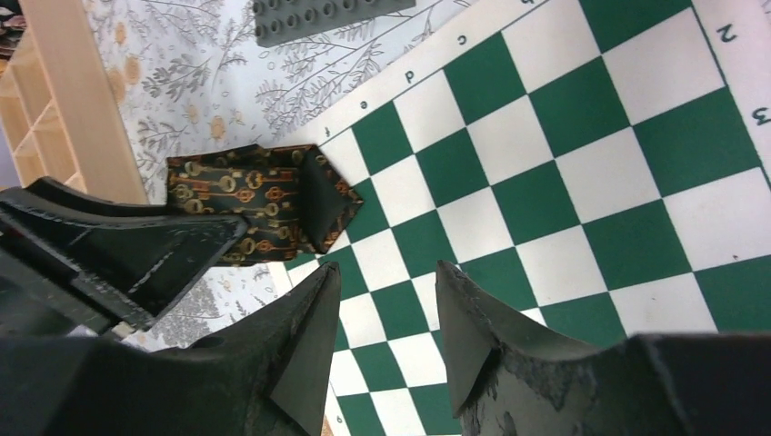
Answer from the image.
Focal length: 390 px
Looking down from my wrist, is the chessboard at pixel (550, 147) off to my left? Write 1 for yes and 0 for no.
0
Report the distance the chessboard lies ahead of the fingertips along the gripper's heading. In centimeters, please. Roughly is fine. Write numbers in words.
eight centimetres
